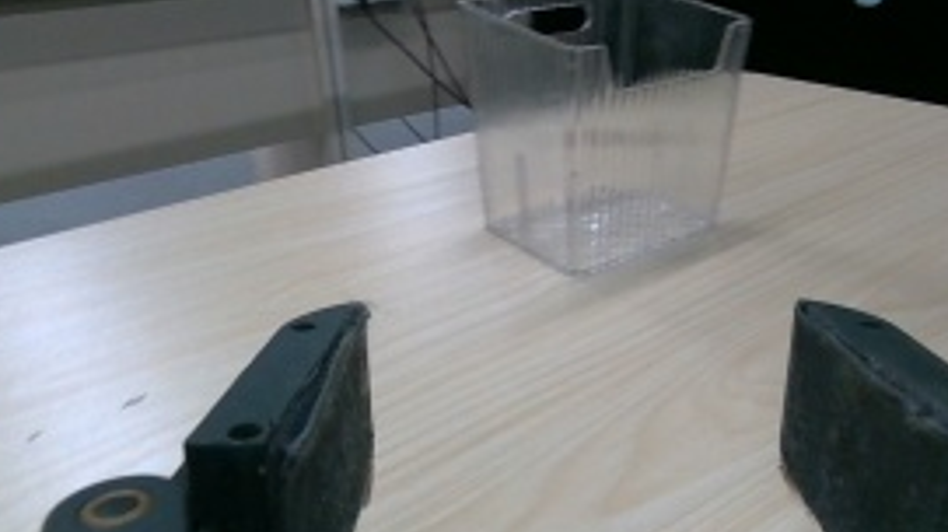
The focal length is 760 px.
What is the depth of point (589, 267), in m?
0.356
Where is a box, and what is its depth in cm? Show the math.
Position in the image: (599, 204)
Edge pixels: (479, 140), (732, 111)
Apparent size = sqrt((732 - 479)**2 + (140 - 111)**2) = 255 px
Real size ~ 12.3 cm
Distance = focal length * real size / apparent size = 760 * 12.3 / 255 = 36.7 cm
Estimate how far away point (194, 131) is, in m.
1.489
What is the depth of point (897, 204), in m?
0.427
